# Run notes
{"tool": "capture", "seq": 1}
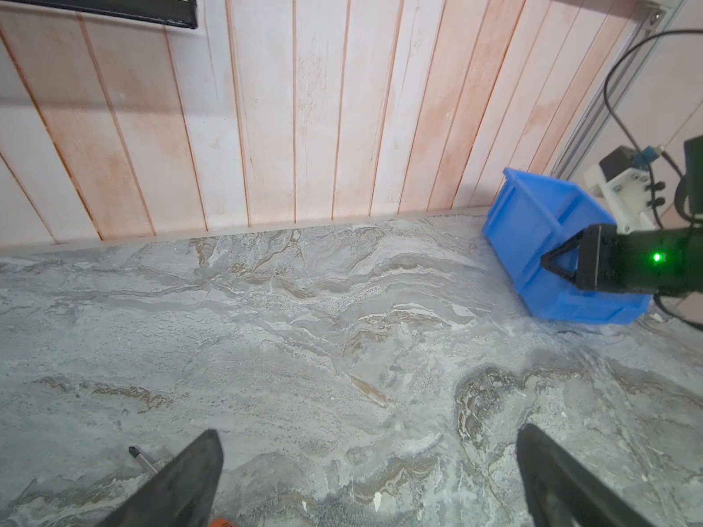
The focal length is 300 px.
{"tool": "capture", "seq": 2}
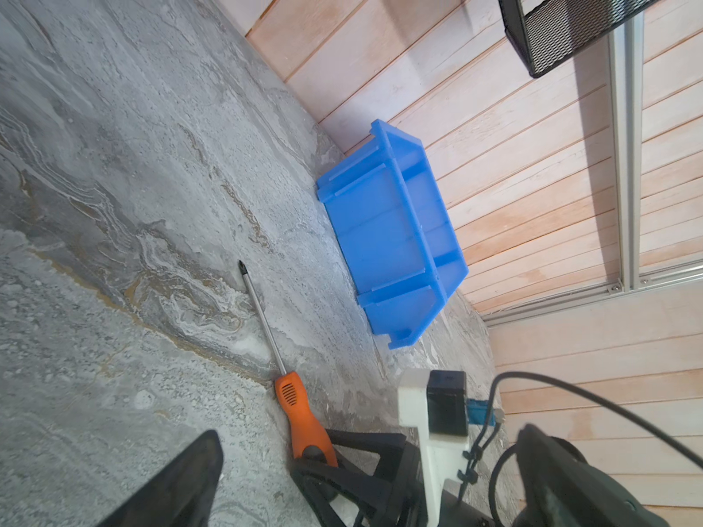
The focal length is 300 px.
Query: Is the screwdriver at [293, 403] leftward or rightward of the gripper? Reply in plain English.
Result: From the hand's current position, the screwdriver at [293, 403] is to the left.
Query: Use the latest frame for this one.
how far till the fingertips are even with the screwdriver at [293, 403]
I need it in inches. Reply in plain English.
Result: For the fingertips to be even with the screwdriver at [293, 403], the arm must advance 4.3 inches.
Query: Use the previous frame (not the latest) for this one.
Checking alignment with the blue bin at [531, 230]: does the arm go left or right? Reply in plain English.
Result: To grasp the blue bin at [531, 230], the jaws have to slide right.
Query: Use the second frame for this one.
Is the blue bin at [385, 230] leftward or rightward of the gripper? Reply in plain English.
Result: Relative to my fingers, the blue bin at [385, 230] is on my right.
